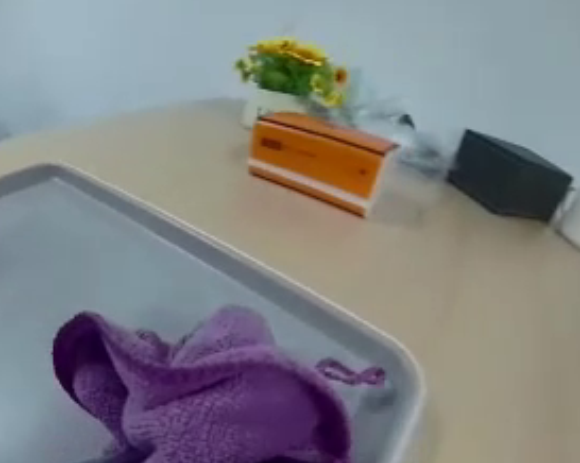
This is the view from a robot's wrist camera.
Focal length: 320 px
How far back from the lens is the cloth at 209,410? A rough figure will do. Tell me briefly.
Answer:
I'd estimate 77 mm.
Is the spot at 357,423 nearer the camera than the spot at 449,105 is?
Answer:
yes
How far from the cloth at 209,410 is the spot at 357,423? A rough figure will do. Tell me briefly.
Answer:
About 83 mm.
